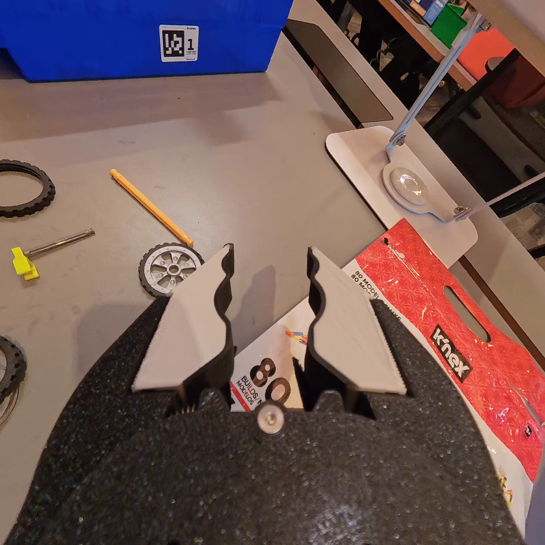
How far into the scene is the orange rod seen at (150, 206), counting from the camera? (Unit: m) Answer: About 0.181 metres from the camera.
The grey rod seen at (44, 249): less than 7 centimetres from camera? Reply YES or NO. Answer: NO
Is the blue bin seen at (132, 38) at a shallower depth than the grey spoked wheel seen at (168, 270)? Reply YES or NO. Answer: NO
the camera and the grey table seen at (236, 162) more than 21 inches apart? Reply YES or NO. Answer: NO
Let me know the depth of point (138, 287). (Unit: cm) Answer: Somewhere near 16.1 centimetres.
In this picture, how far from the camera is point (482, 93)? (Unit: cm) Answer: About 90.1 centimetres from the camera.
